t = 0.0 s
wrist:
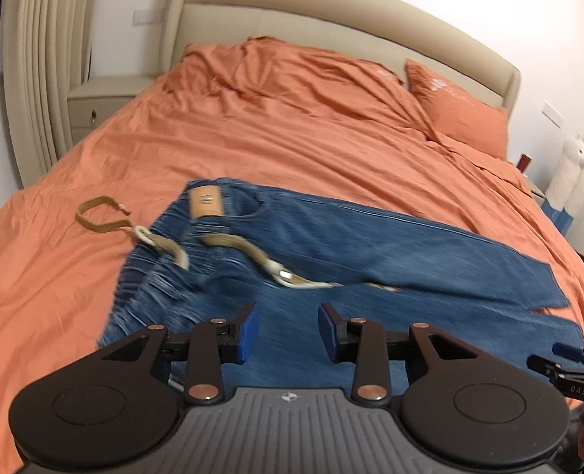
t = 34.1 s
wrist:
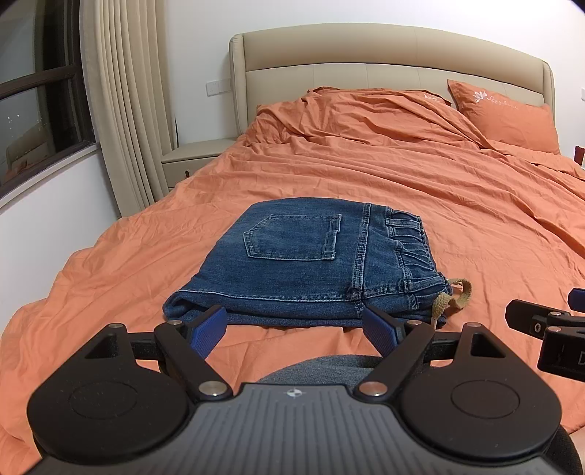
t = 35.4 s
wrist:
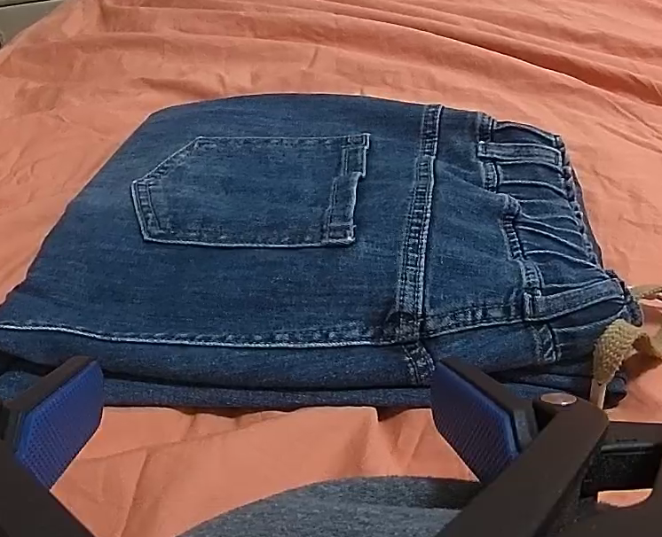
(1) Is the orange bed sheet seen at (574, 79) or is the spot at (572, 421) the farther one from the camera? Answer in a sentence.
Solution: Ranking the orange bed sheet seen at (574, 79) and the spot at (572, 421) by depth, the farther comes out as the orange bed sheet seen at (574, 79).
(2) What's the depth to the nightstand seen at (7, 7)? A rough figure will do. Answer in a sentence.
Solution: From the viewpoint of this photo, the nightstand seen at (7, 7) is 124 cm away.
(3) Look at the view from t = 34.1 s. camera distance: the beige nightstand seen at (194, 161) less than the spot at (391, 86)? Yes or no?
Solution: No
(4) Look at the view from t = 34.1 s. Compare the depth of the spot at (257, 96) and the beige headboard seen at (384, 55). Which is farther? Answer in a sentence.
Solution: Between the spot at (257, 96) and the beige headboard seen at (384, 55), the more distant from the lens is the spot at (257, 96).
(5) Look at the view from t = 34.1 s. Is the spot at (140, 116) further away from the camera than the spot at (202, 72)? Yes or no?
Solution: No
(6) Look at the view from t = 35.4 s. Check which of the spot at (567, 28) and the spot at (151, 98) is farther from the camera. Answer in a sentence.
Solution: Comparing the spot at (151, 98) and the spot at (567, 28), the more distant object is the spot at (567, 28).
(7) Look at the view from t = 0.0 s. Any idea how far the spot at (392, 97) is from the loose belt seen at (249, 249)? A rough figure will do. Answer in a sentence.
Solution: The straight-line distance between the spot at (392, 97) and the loose belt seen at (249, 249) is 92 cm.
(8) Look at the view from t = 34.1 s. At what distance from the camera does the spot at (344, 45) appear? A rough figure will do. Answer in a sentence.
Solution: Along the camera's viewing axis, the spot at (344, 45) is 112 cm out.
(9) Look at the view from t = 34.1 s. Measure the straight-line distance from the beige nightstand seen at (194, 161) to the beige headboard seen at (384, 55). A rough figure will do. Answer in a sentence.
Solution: In the real scene, the beige nightstand seen at (194, 161) and the beige headboard seen at (384, 55) are separated by 115 cm, point to point.
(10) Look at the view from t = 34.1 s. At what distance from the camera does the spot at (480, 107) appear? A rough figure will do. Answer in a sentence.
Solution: The spot at (480, 107) sits 96 cm from the camera.
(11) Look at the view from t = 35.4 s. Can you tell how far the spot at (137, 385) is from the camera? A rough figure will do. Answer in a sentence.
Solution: The camera is separated from the spot at (137, 385) by 30 cm.
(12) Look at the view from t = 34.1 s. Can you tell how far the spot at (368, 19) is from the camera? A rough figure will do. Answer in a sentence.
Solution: From where the picture was taken, the spot at (368, 19) is about 106 cm away.
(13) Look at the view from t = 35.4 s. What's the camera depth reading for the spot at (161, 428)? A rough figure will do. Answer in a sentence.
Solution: From where the picture was taken, the spot at (161, 428) is about 29 cm away.
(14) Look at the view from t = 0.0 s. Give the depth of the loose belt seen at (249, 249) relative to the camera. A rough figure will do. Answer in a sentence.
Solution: The distance between the lens and the loose belt seen at (249, 249) is 36 cm.
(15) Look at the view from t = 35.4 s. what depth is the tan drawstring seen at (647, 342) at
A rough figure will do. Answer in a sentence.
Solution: The scene depth at the tan drawstring seen at (647, 342) is 31 cm.
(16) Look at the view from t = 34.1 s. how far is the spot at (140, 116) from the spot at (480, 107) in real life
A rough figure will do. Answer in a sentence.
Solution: A straight line from the spot at (480, 107) to the spot at (140, 116) would be 168 cm long.
